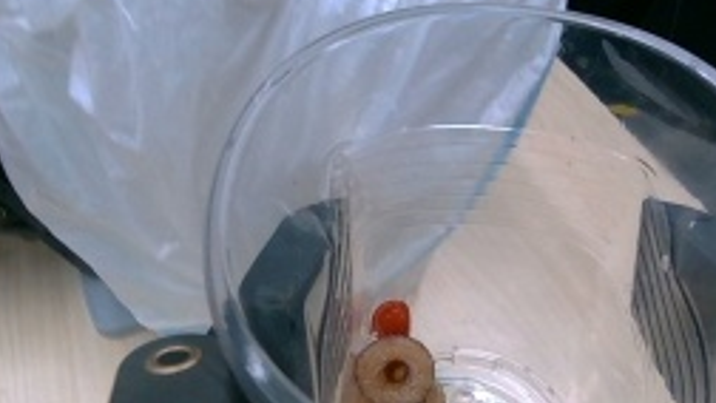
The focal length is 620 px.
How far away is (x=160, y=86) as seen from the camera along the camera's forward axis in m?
0.209

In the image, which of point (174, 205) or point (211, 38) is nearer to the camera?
point (211, 38)

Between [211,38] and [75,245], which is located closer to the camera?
[211,38]

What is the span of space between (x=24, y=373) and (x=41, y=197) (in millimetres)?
135

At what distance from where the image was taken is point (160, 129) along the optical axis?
21.9 centimetres

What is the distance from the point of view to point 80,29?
201 mm

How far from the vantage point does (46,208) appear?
273 millimetres

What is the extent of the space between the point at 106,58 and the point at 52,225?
0.358 feet

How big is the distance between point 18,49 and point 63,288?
213 mm

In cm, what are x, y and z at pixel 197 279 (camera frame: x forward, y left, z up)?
(28.3, 6.9, -3.4)

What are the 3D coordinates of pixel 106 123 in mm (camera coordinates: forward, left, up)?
(220, 83, 26)

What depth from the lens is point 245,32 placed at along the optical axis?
0.647 feet

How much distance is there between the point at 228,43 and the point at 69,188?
0.100 m

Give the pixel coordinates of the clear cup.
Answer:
(521, 276)

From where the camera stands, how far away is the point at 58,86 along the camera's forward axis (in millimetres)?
222

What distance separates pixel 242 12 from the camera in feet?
0.635

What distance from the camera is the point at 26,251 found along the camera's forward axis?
40.5 centimetres

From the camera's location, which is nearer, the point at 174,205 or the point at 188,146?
the point at 188,146
